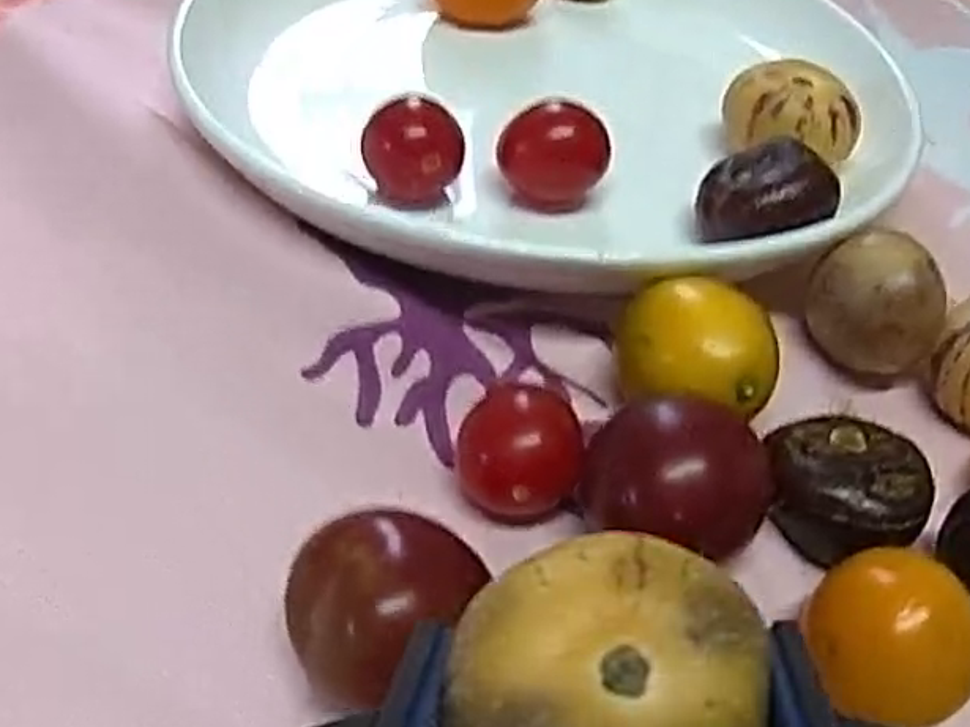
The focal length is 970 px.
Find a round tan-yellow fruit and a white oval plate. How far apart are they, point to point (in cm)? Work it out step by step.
Round tan-yellow fruit: at (606, 680), depth ≈ 9.9 cm
White oval plate: at (308, 26), depth ≈ 32.9 cm
Gap across the image ≈ 20.0 cm
Depth gap = 32.9 - 9.9 = 23.0 cm
Total distance = √(gap across the image² + depth gap²) = √(20.0² + 23.0²) = 30.5 cm
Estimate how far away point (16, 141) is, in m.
0.270
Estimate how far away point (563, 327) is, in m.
0.255
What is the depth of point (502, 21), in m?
0.354
